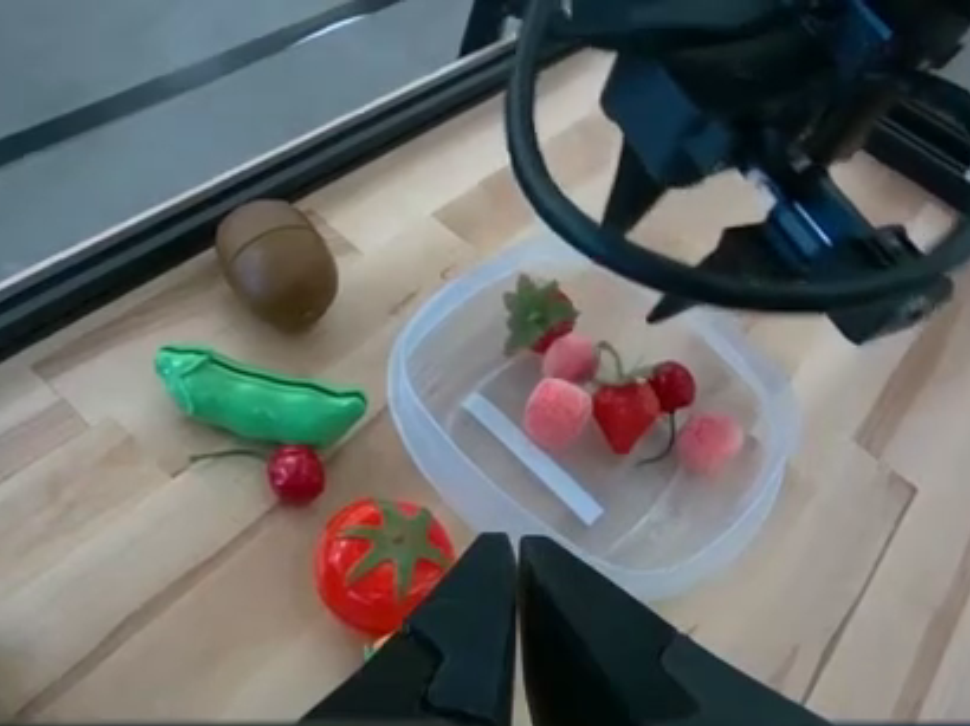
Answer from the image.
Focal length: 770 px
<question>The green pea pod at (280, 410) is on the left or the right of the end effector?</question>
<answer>left</answer>
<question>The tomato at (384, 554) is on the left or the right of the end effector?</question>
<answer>left</answer>
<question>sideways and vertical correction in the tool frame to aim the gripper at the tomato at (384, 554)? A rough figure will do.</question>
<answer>left: 33mm, then down: 80mm</answer>
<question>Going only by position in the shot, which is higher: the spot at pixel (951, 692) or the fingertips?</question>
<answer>the fingertips</answer>
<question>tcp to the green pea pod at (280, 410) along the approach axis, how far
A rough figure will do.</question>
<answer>213mm</answer>
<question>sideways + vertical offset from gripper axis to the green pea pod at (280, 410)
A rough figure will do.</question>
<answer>left: 82mm, then down: 47mm</answer>
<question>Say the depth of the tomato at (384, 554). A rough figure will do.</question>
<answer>276mm</answer>
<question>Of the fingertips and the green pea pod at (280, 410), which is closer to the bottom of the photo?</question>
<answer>the fingertips</answer>
